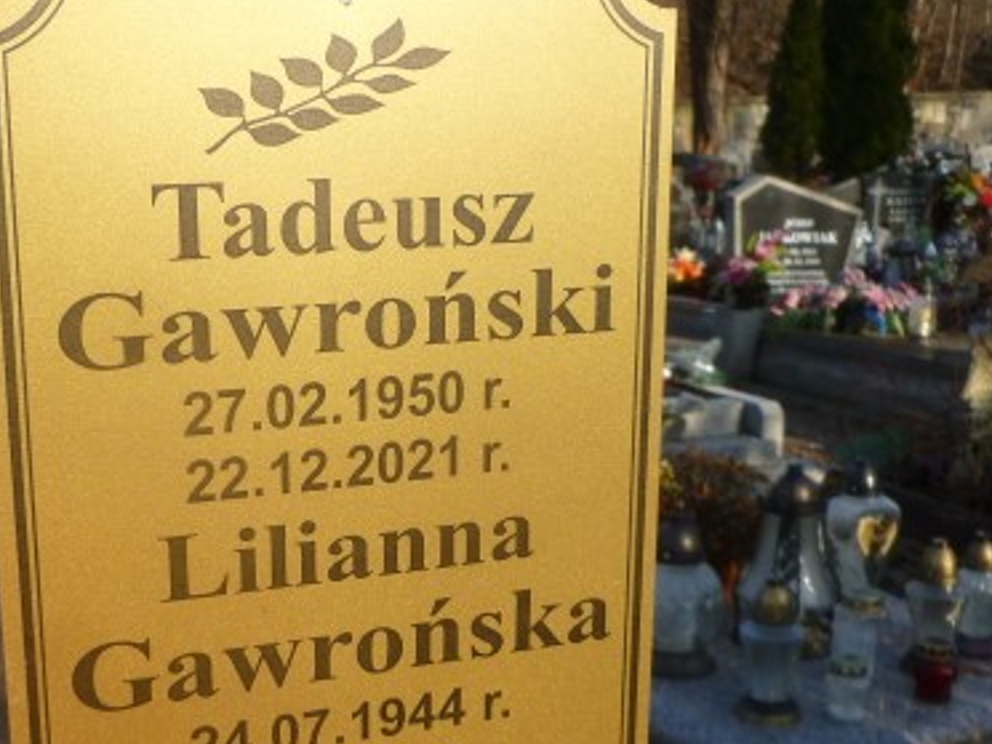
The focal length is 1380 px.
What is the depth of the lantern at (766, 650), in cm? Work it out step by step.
Opposite edges: (770, 580), (770, 721)
Real size ~ 23.5 cm
Size in the image = 721 - 580 = 141 px
Depth = focal length * real size / size in the image = 1380 * 23.5 / 141 = 230.0 cm
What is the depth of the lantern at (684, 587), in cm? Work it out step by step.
Opposite edges: (690, 516), (685, 679)
Real size ~ 28.4 cm
Size in the image = sqrt((690 - 685)**2 + (679 - 516)**2) = 163 px
Depth = focal length * real size / size in the image = 1380 * 28.4 / 163 = 240.4 cm
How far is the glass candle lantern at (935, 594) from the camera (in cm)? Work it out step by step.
Opposite edges: (932, 538), (932, 647)
Real size ~ 19.7 cm
Size in the image = 647 - 538 = 109 px
Depth = focal length * real size / size in the image = 1380 * 19.7 / 109 = 249.4 cm
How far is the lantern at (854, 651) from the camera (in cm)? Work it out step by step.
Opposite edges: (861, 597), (844, 721)
Real size ~ 20.5 cm
Size in the image = sqrt((861 - 844)**2 + (721 - 597)**2) = 125 px
Depth = focal length * real size / size in the image = 1380 * 20.5 / 125 = 226.3 cm
